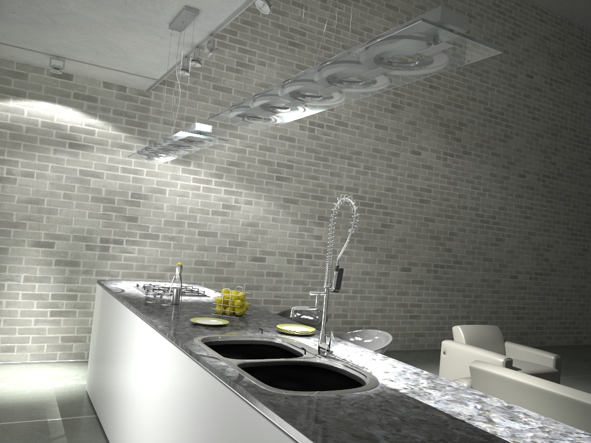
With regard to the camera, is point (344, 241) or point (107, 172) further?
point (344, 241)

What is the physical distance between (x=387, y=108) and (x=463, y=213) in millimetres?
2177

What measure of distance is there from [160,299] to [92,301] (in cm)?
245

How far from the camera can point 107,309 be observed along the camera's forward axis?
3971 mm

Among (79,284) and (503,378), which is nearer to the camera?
(503,378)

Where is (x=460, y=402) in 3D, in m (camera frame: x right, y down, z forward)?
(0.58, 0.64, 1.79)

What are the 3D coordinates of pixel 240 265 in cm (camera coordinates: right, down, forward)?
(-67, 54, 629)

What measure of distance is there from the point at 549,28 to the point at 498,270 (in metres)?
4.47

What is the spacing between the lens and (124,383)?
10.6 ft

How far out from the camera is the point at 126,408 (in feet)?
10.3

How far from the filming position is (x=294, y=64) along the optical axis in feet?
21.7

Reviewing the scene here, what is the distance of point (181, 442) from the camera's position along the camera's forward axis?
2198 millimetres

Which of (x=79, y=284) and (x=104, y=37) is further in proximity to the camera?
(x=79, y=284)

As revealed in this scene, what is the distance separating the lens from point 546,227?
9.20 meters

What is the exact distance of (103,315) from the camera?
4.11 meters

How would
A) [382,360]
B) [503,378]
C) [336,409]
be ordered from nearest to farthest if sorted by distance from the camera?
1. [336,409]
2. [382,360]
3. [503,378]

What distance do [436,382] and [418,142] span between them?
606 centimetres

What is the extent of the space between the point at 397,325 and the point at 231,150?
3565mm

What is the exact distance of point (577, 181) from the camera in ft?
31.6

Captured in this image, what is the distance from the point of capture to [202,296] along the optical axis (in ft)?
13.1

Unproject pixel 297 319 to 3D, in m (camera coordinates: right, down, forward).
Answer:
(0.02, 0.82, 4.26)

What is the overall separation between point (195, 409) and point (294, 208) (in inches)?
184

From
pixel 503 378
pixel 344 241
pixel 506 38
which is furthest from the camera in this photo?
pixel 506 38
